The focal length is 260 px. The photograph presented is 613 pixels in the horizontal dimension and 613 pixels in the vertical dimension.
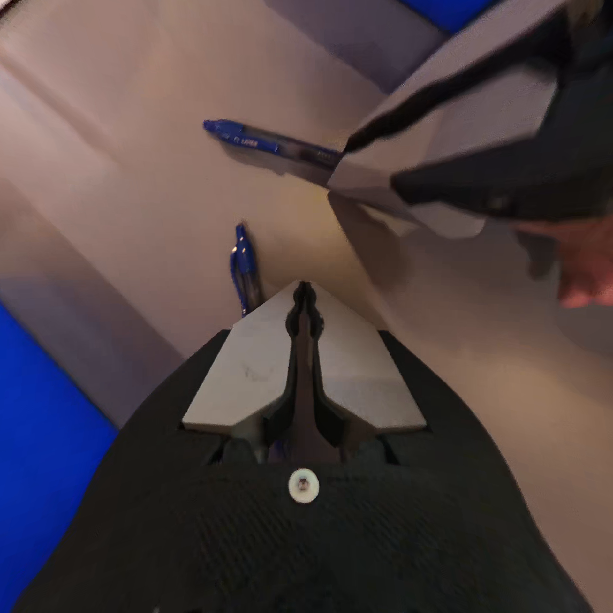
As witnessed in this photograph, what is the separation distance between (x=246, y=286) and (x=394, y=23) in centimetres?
17.5

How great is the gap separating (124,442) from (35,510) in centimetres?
11.5

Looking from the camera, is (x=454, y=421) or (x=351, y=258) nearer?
(x=454, y=421)

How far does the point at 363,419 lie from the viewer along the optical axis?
6.6 centimetres

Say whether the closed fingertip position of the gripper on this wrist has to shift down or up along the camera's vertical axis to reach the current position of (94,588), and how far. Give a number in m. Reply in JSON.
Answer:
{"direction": "down", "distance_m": 0.057}

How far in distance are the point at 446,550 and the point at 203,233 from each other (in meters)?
0.17

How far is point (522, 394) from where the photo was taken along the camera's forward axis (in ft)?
0.47

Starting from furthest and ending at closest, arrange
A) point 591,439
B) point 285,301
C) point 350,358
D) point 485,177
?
1. point 591,439
2. point 285,301
3. point 350,358
4. point 485,177

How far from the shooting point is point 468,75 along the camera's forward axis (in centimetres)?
8.5

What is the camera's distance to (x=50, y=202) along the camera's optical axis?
173 mm

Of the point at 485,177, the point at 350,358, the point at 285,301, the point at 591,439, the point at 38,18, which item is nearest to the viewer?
the point at 485,177

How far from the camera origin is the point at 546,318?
0.465 feet

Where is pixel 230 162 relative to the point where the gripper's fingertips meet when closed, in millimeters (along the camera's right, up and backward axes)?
(-47, 75, -8)

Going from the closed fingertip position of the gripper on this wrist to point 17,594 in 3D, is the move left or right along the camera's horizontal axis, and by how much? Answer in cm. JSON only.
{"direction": "left", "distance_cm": 10.8}

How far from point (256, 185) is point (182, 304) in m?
0.09

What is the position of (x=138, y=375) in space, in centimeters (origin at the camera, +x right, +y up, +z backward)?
(-10.9, -4.5, -16.6)

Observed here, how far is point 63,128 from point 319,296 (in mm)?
211

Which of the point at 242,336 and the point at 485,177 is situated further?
the point at 242,336

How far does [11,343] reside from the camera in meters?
0.16

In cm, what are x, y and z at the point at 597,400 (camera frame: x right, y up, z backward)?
(15.8, -5.1, -13.9)

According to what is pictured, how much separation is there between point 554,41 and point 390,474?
0.12 meters

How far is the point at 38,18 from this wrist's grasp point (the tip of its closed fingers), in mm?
255

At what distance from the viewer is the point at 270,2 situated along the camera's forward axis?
15.7 cm

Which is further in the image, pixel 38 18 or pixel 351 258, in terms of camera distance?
pixel 38 18

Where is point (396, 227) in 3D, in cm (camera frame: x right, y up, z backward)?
(5.2, 4.6, -15.0)

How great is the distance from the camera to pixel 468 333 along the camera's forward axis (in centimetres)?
14.6

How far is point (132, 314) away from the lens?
0.548ft
